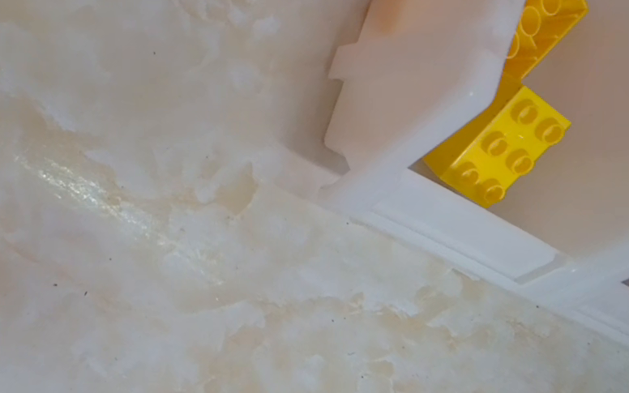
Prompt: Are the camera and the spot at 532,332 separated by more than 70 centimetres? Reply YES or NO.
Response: NO

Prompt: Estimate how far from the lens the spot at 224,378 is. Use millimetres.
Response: 232 millimetres

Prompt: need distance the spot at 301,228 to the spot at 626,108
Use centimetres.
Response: 14.1 centimetres

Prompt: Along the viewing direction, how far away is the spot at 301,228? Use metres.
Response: 0.246 metres

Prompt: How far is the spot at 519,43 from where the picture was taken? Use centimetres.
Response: 27.7 centimetres

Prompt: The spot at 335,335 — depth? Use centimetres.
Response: 26.3 centimetres

